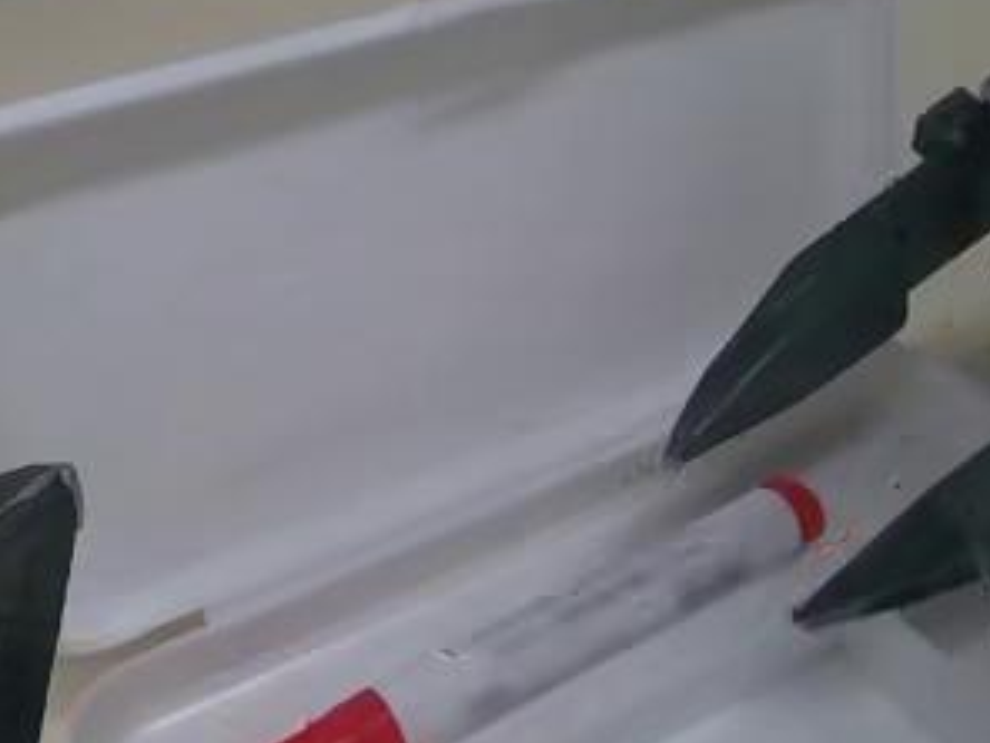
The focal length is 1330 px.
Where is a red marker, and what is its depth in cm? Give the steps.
Position in the image: (466, 684)
Edge pixels: (496, 622), (534, 697)
Apparent size = √((534 - 496)² + (697 - 622)²) = 84 px
Real size ≈ 1.7 cm
Distance from the camera = focal length × real size / apparent size = 1330 × 1.7 / 84 = 26.9 cm
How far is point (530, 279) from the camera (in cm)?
26.9
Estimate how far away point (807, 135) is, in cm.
29.4
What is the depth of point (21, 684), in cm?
8.8
